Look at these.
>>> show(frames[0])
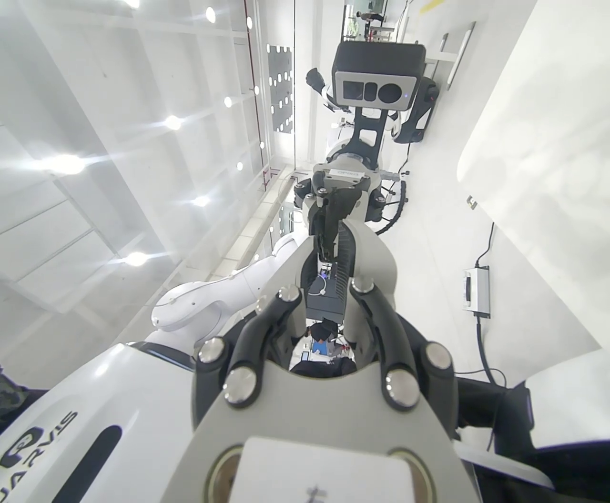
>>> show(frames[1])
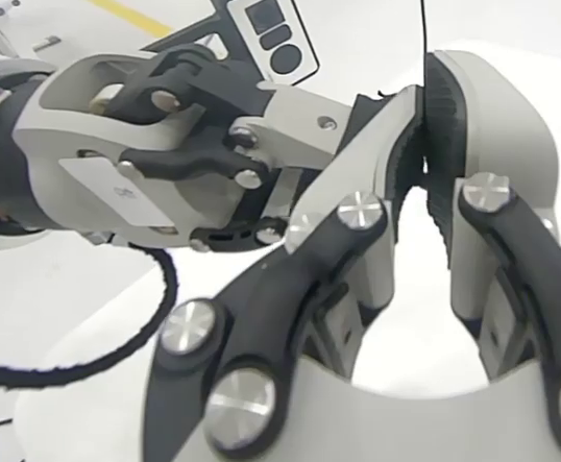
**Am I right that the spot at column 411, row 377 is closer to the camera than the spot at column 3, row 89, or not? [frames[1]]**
No.

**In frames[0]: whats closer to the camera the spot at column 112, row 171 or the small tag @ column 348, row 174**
The small tag @ column 348, row 174.

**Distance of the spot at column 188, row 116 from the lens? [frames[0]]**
432 cm.

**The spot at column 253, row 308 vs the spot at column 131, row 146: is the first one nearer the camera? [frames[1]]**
Yes.

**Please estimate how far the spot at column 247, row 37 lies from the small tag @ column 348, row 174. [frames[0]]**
742 cm.

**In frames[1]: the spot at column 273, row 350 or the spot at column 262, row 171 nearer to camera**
The spot at column 273, row 350.

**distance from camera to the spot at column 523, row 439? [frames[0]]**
53 cm.

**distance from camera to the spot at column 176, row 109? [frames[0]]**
406 cm.

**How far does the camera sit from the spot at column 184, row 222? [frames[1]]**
18 cm.

